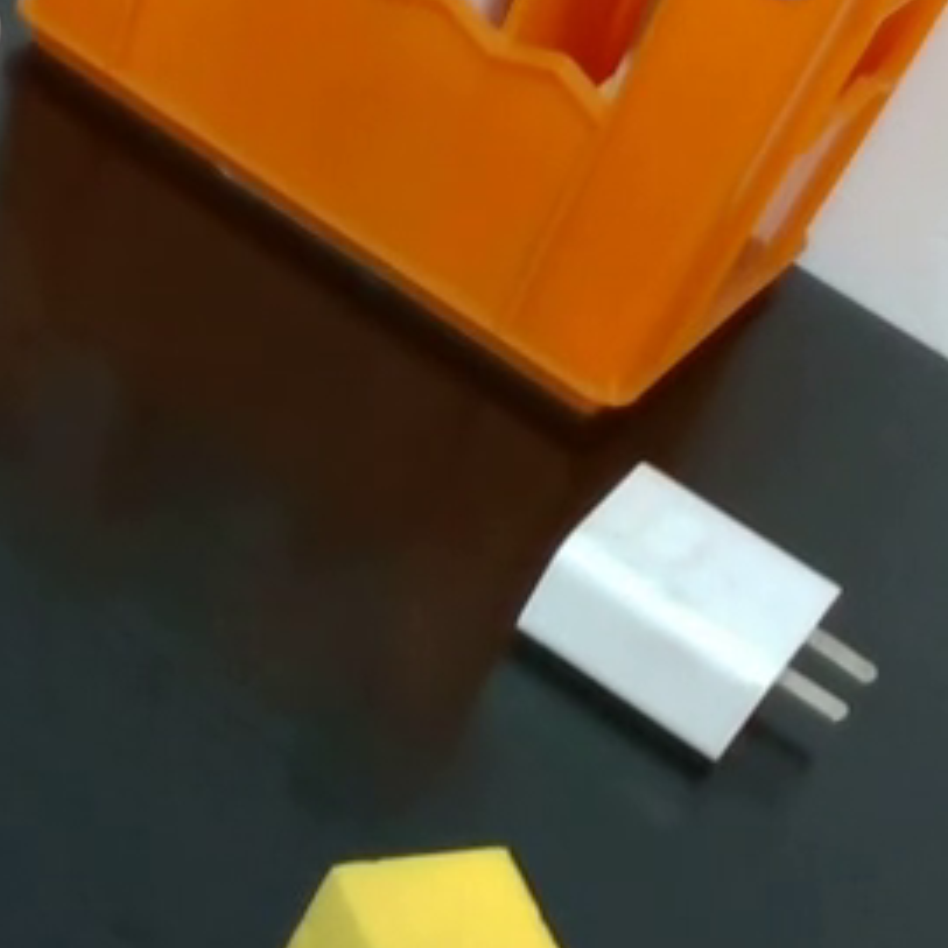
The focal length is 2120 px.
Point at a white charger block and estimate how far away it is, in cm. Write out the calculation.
Position in the image: (680, 610)
Edges: (649, 714), (765, 540)
Apparent size = √((765 − 649)² + (714 − 540)²) = 209 px
Real size ≈ 4.6 cm
Distance = focal length × real size ÷ apparent size = 2120 × 4.6 ÷ 209 = 46.7 cm
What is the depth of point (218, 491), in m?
0.463
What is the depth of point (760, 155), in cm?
47.4
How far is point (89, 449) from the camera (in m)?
0.461
